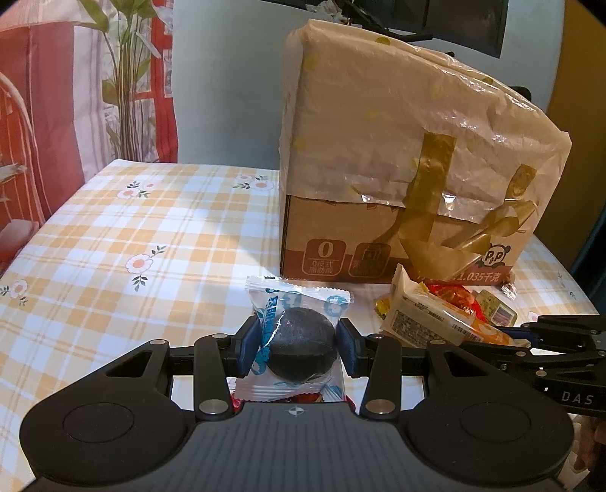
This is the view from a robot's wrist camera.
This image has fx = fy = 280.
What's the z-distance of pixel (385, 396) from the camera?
It's 63 mm away.

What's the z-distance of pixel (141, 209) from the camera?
It's 342 mm away.

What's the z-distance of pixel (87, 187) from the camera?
It's 379 mm away.

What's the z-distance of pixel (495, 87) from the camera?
It's 147 mm away.

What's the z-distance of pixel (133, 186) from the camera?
It's 391 mm away.

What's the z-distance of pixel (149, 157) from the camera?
It's 640 mm away.

